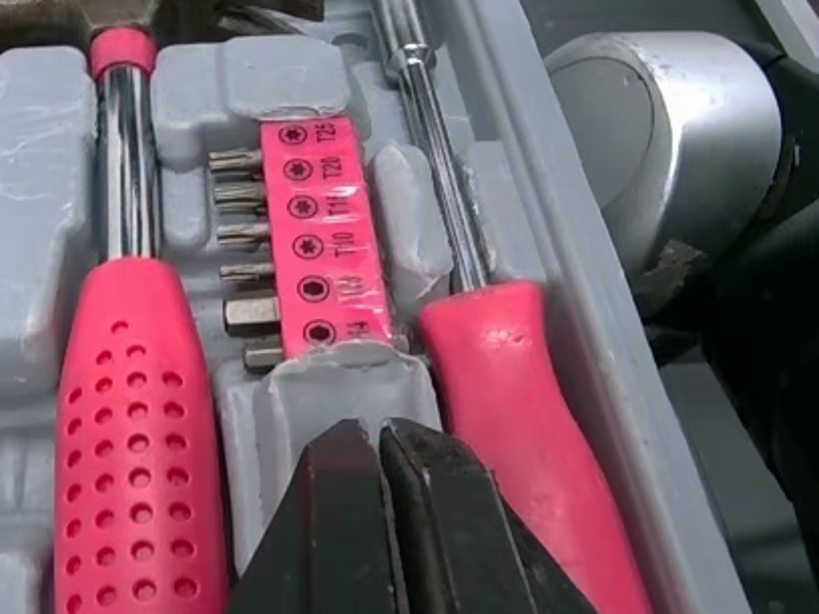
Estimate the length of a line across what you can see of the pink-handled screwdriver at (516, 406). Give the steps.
Real span ≈ 1.5 cm
Opposite edges: (453, 429), (558, 391)
Apparent span = √((558 - 453)² + (429 - 391)²) = 112 px
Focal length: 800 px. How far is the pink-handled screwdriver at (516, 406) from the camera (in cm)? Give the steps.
Depth = focal length × real span / apparent span = 800 × 1.5 / 112 = 10.7 cm
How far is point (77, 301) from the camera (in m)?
0.120
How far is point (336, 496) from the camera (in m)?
0.077
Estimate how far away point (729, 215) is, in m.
0.232
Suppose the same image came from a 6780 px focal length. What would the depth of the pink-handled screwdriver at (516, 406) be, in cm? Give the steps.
Depth = focal length × real span / apparent span = 6780 × 1.5 / 112 = 90.8 cm
